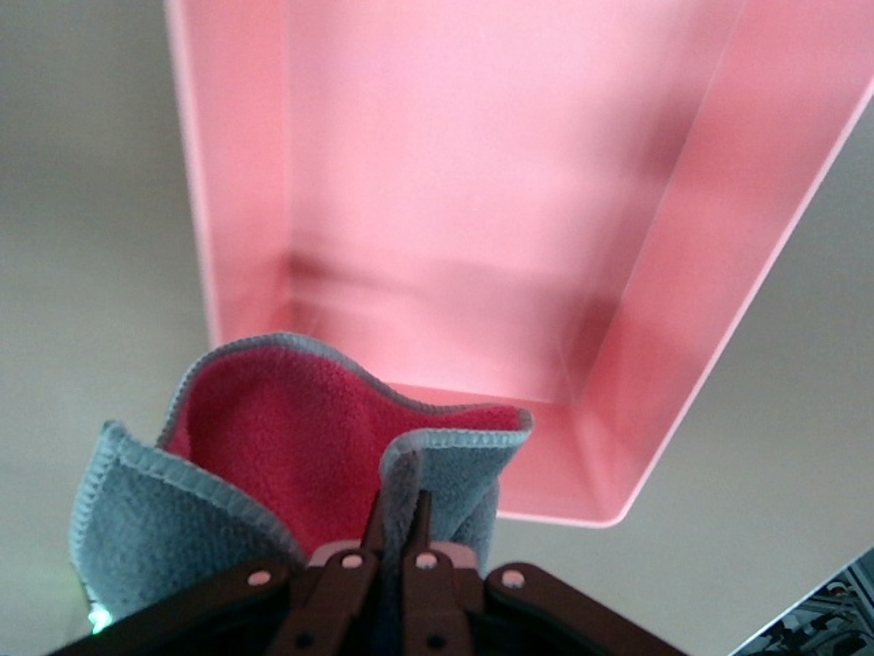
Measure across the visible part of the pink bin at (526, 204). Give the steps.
Physical span ≈ 24.4 cm
Edges: (201, 263), (772, 263)
Span in the image = 772 − 201 = 571 px
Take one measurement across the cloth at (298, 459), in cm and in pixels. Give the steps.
Physical span ≈ 13.4 cm
Edges: (78, 494), (532, 424)
Span in the image = √((532 − 78)² + (494 − 424)²) = 459 px
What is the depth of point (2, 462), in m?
0.460
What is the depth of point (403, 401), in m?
0.208
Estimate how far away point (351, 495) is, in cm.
17.9
